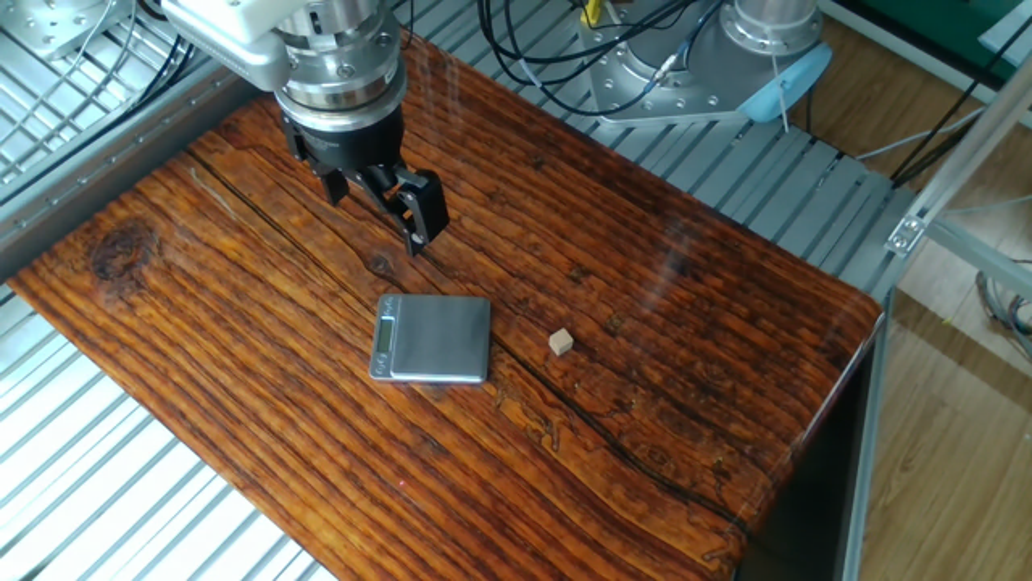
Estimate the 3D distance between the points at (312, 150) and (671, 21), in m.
0.564
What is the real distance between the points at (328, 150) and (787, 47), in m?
0.554
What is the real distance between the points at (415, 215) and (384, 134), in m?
0.067
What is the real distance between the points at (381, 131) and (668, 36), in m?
0.544
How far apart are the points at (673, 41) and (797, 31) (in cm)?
16.6
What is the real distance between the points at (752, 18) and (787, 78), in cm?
8.3
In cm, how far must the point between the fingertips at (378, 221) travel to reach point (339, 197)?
4.4
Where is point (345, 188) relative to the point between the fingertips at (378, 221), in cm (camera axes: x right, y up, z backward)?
-3.1, 3.1, -1.1
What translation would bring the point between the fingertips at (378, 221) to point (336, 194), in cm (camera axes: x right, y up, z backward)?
-3.7, 2.4, -0.4
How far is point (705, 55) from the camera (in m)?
0.901
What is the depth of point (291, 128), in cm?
58.9
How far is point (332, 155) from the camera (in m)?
0.521
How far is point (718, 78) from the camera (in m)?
0.903
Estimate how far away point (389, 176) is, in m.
0.550
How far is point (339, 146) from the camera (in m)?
0.511
